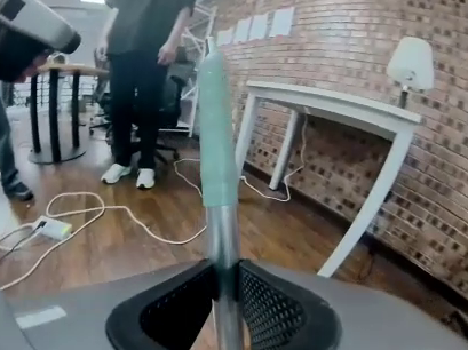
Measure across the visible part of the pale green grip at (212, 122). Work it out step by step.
Physical span ≈ 1.9 cm
Opposite edges: (200, 124), (231, 121)
Apparent span = √((231 − 200)² + (124 − 121)²) = 31 px
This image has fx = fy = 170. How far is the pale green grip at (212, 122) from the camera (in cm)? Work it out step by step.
Distance = focal length × physical span / apparent span = 170 × 1.9 / 31 = 10.4 cm
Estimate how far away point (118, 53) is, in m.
0.782
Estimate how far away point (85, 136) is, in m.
1.730
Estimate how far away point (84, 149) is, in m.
1.394
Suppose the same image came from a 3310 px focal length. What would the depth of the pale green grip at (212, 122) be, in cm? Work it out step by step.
Distance = focal length × physical span / apparent span = 3310 × 1.9 / 31 = 202.9 cm
